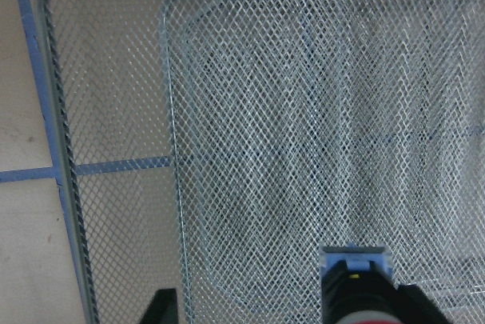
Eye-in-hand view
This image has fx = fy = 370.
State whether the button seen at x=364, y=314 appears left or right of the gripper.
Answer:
right
